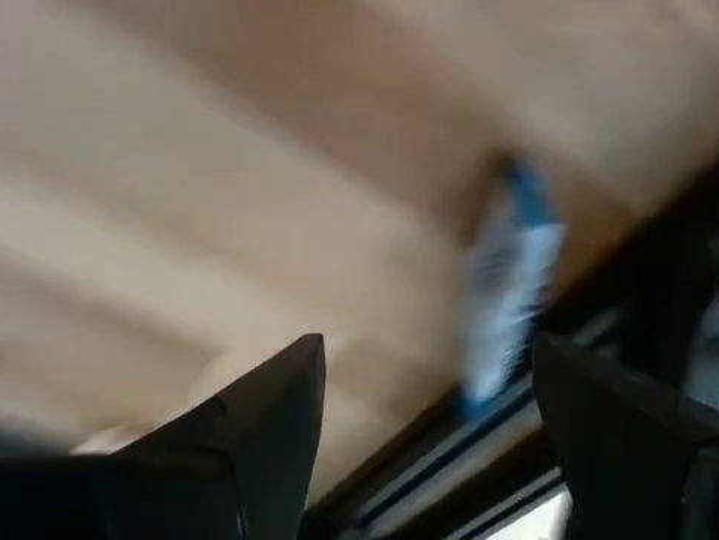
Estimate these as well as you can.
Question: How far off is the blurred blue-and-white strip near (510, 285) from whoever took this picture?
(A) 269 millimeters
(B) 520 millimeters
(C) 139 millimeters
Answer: (C)

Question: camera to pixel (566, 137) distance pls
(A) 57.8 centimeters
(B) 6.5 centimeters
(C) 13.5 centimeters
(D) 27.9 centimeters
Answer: (C)

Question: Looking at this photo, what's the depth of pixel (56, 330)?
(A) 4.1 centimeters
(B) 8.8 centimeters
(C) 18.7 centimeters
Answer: (C)

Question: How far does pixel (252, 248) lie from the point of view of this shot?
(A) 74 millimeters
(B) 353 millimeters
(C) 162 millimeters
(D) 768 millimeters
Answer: (C)

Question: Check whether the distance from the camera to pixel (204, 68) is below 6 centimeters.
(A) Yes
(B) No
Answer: (B)

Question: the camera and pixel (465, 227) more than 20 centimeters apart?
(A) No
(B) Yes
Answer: (A)

